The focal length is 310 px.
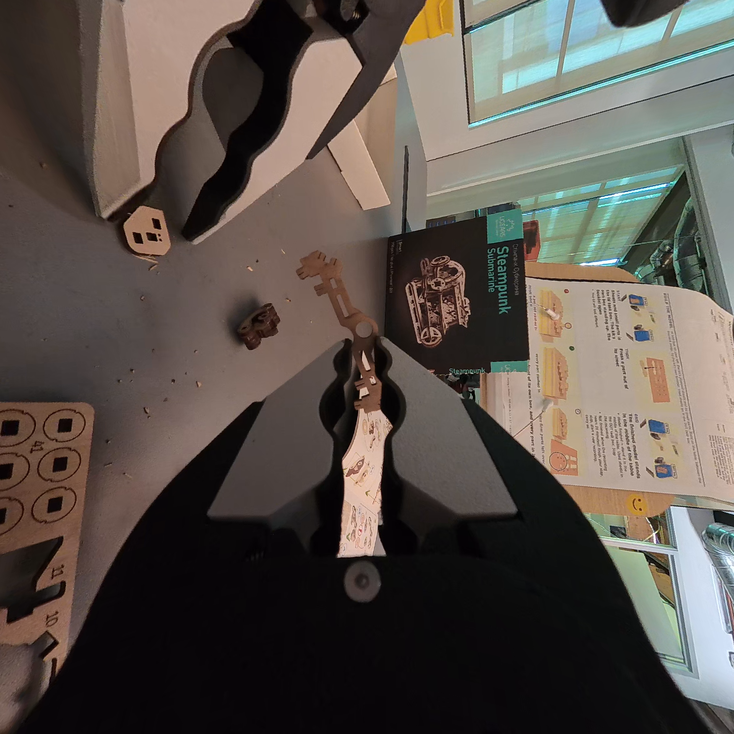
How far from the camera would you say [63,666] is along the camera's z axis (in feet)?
0.147

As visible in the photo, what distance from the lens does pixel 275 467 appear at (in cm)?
7.4

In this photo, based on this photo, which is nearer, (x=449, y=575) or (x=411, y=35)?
(x=449, y=575)

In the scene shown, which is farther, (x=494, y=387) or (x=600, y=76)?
(x=600, y=76)

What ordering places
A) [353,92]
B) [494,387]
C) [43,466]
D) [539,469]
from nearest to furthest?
[539,469] < [43,466] < [353,92] < [494,387]

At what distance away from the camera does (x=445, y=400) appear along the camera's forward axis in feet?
0.313

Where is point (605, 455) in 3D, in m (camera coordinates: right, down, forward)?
(0.301, 0.112, 0.389)

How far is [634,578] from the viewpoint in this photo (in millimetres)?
3295

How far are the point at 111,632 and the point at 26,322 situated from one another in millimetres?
98

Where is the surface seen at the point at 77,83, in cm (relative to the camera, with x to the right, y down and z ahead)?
(-10.3, -10.0, 10.9)

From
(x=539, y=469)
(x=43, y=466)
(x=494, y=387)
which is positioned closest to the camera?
(x=539, y=469)

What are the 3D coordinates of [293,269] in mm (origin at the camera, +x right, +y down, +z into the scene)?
(-54, -72, 227)

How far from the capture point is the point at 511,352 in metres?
0.344

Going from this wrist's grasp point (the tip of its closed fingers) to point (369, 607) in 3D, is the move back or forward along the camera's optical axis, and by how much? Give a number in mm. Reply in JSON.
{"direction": "back", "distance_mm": 106}

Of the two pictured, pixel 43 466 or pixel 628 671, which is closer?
pixel 628 671

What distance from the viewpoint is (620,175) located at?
295.2 cm

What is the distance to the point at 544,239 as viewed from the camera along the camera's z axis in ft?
13.952

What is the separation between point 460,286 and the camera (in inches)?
15.03

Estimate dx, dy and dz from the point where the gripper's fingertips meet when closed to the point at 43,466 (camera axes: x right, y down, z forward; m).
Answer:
(-0.097, 0.044, -0.059)

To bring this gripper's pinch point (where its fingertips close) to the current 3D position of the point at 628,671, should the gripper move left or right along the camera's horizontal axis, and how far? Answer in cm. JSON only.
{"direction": "right", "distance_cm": 3.9}

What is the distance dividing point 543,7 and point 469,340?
3.243m

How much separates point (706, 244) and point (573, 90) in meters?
1.668

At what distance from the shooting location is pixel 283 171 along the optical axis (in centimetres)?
13.4

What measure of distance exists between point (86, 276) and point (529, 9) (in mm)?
3446

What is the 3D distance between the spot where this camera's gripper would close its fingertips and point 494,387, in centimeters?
30.2

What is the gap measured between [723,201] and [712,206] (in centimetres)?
7.6

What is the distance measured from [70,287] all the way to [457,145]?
380.2 cm
